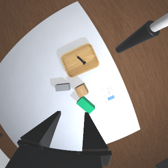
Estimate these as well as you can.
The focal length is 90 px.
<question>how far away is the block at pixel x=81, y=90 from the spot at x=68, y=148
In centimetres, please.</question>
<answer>Around 44.7 centimetres</answer>
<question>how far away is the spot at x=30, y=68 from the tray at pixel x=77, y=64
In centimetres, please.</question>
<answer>Around 26.5 centimetres</answer>
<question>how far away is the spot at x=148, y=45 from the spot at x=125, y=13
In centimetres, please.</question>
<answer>Around 54.8 centimetres</answer>
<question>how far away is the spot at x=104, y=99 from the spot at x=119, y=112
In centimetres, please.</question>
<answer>Around 11.0 centimetres</answer>
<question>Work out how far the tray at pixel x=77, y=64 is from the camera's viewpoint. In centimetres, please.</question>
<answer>Around 43.0 centimetres</answer>
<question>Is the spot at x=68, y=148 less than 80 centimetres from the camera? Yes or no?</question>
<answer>Yes</answer>
